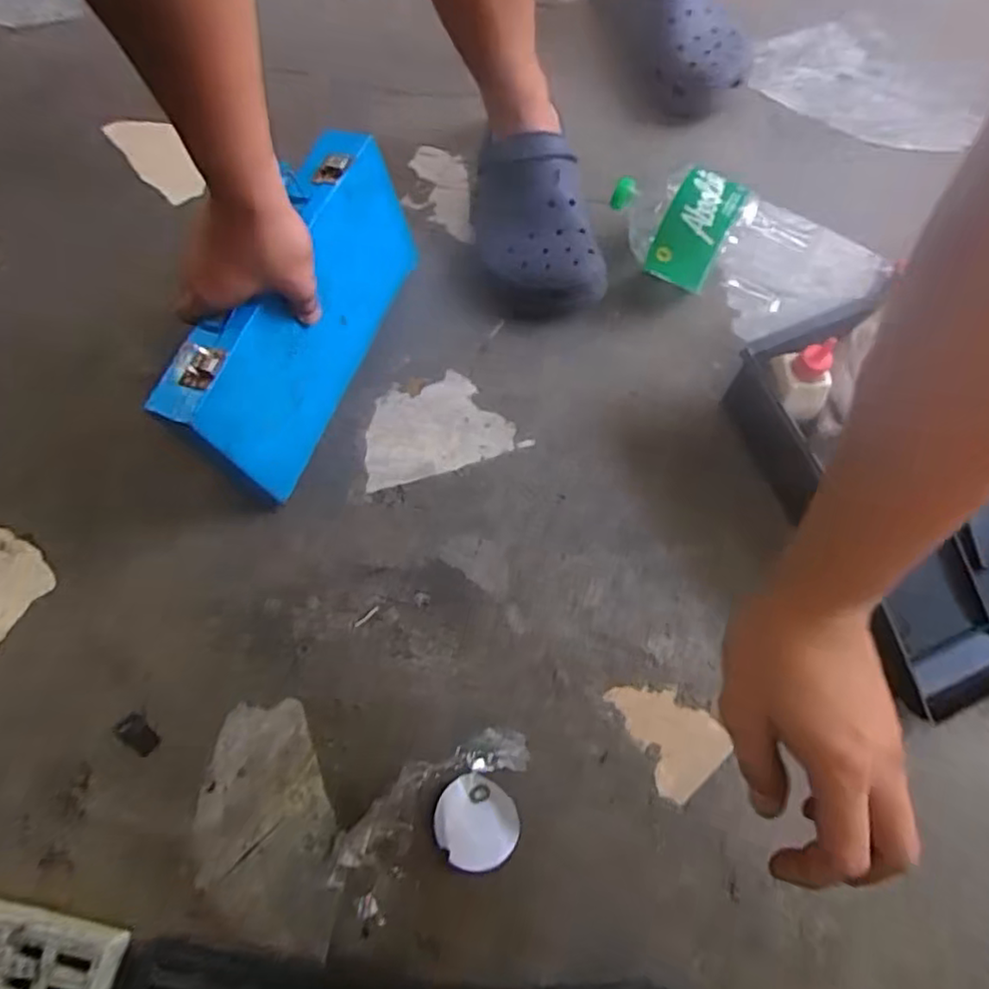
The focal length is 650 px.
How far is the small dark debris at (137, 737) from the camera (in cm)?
54.6
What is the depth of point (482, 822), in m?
0.518
